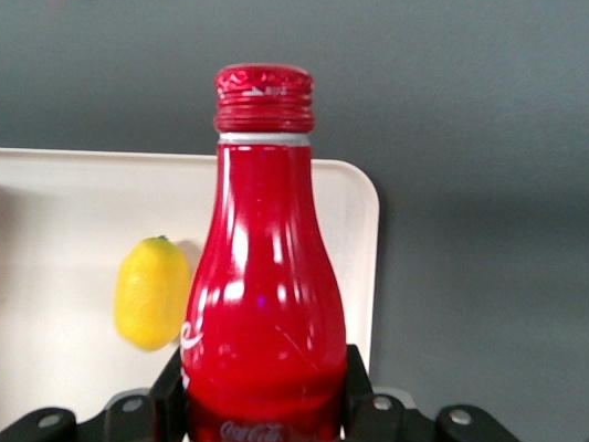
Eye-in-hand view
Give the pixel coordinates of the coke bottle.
[262, 296]
